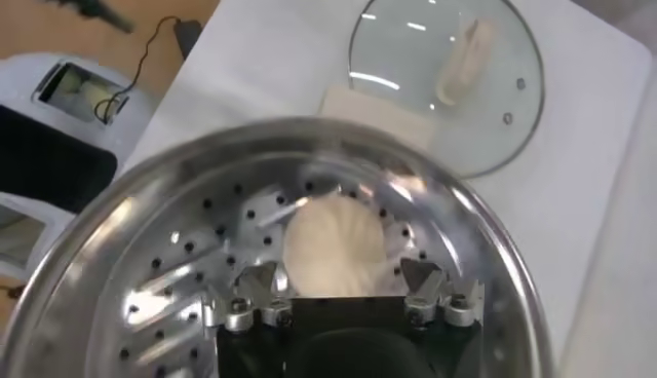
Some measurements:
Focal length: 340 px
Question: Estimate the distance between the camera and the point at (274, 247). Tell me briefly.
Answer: I'd say 10.3 in.

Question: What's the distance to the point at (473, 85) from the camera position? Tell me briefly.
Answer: Estimated at 18.4 in.

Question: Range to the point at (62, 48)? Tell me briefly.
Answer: I'd estimate 40.5 in.

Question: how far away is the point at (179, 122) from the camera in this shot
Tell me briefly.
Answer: That's 15.6 in.

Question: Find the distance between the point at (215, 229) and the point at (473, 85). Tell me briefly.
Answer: About 15.7 in.

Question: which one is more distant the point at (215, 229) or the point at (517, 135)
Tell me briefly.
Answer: The point at (517, 135) is farther.

